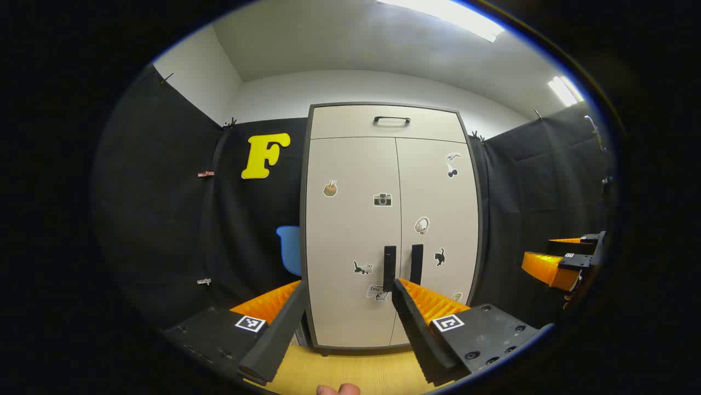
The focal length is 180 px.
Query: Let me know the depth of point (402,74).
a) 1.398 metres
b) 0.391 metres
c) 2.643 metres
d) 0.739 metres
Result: a
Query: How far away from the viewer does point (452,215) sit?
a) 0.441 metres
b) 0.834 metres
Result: a
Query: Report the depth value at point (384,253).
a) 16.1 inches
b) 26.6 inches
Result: a
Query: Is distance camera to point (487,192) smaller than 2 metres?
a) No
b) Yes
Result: b
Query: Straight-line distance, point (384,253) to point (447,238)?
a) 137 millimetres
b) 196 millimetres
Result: b
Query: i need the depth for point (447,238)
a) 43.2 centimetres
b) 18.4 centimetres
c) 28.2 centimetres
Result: a
